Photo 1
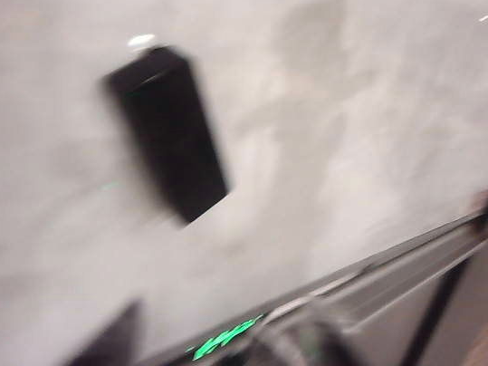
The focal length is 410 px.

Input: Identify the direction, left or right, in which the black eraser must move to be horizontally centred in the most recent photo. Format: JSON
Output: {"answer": "right"}
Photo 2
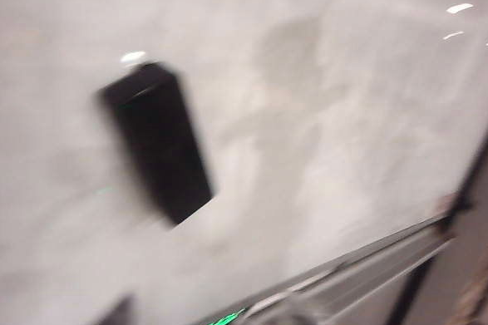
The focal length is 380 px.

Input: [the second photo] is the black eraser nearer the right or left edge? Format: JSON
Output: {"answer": "left"}
